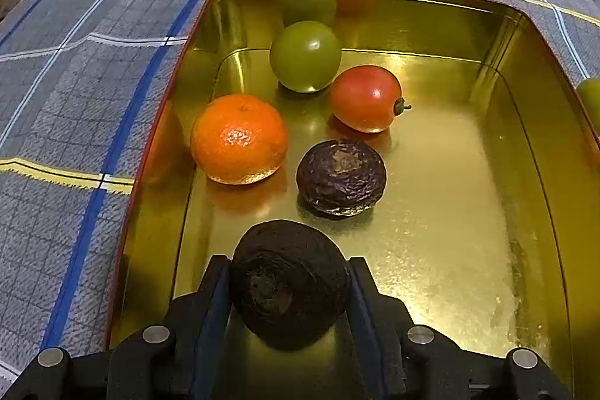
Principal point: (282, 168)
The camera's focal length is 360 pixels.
From the gripper camera's point of view, where exactly is the orange mandarin? Please answer with x, y, z in cm using the axes x right, y down, z forward.
Answer:
(-1.8, -1.3, 13.7)
